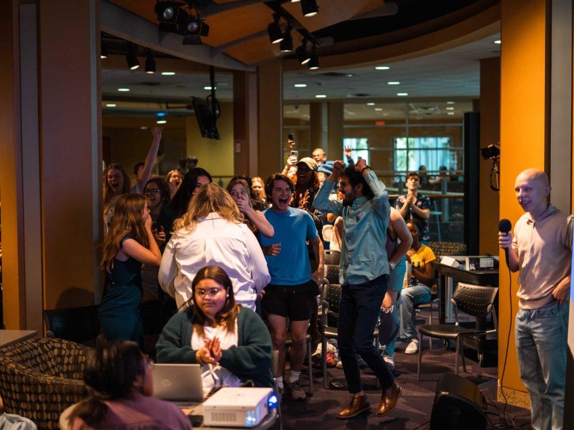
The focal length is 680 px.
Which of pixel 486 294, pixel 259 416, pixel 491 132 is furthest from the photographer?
pixel 491 132

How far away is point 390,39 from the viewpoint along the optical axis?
915 cm

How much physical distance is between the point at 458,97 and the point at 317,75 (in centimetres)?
503

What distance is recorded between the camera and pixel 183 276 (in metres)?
3.79

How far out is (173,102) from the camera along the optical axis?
16481mm

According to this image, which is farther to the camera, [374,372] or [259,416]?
[374,372]

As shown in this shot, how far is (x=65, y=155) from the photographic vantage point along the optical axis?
181 inches

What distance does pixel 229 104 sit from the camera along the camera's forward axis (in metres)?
16.6

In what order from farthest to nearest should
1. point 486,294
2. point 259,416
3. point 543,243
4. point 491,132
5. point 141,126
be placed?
point 141,126 → point 491,132 → point 486,294 → point 543,243 → point 259,416

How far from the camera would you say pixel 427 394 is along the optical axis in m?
5.09

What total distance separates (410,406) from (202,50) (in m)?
4.89

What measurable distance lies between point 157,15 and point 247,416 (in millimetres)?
3995

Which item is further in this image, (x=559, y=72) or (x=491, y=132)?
(x=491, y=132)

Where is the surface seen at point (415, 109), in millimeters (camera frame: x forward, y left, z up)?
(16112, -3050, 2495)

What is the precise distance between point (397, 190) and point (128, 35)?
10.6 meters

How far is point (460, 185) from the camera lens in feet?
50.1

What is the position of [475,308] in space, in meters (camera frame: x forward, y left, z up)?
(5.33, -1.48, -0.73)

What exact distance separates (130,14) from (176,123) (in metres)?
12.8

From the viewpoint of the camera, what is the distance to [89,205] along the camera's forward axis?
15.3 feet

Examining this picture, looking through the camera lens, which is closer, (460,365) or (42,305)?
(42,305)

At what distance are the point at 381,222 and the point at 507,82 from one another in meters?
1.35

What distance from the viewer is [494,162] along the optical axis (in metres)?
5.46

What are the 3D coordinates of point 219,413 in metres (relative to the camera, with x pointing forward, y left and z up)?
(2.45, 0.24, -0.71)
